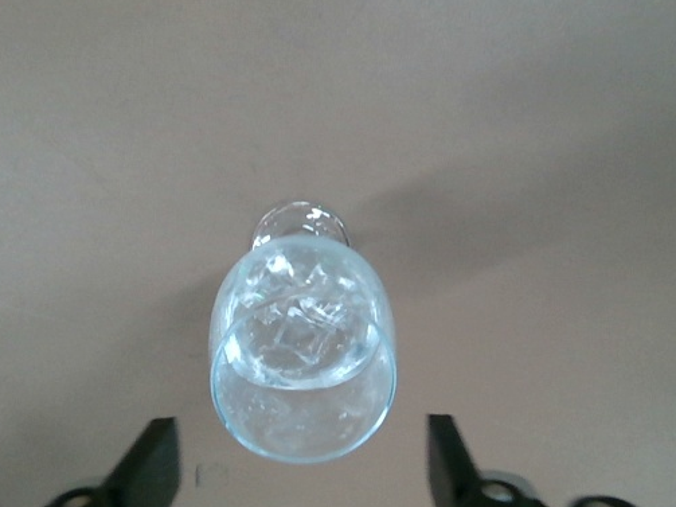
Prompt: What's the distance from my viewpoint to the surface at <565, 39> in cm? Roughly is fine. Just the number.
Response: 35

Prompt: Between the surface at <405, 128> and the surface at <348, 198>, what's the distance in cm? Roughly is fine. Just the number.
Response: 6

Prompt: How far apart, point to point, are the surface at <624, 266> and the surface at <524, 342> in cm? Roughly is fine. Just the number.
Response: 9

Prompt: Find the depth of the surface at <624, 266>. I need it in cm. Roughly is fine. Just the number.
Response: 39

